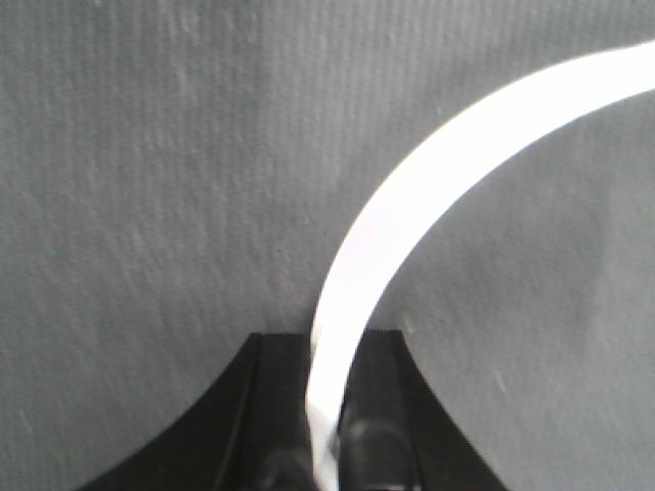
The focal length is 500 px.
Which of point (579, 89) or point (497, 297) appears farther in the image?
point (497, 297)

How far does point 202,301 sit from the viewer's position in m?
0.12

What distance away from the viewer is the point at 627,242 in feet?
0.37

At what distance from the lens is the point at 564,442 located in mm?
126

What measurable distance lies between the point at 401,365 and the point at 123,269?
2.52 inches

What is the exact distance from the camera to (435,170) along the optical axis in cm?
9.9

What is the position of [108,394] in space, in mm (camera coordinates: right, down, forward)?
(-49, 41, 121)

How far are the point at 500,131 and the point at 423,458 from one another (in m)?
0.06

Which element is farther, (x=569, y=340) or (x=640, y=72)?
(x=569, y=340)

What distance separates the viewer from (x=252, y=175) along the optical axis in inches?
4.28

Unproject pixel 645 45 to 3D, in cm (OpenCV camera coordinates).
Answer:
(6.2, -3.4, 9.6)

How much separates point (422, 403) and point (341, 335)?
0.067 feet

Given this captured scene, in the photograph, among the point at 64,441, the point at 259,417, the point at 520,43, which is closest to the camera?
the point at 259,417

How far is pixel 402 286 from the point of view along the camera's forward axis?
0.382 ft

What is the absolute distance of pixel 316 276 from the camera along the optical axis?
0.12 m

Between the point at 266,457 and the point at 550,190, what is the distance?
0.264 ft

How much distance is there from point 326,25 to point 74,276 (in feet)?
0.25

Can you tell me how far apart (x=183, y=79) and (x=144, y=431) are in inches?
3.29

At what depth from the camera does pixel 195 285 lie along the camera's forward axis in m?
0.12

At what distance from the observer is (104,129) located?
0.10 meters

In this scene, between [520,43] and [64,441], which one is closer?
[520,43]

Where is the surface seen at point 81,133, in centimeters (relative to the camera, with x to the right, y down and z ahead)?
(-4.9, -1.9, 10.5)

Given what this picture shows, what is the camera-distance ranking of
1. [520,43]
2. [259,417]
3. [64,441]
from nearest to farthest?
[259,417] < [520,43] < [64,441]
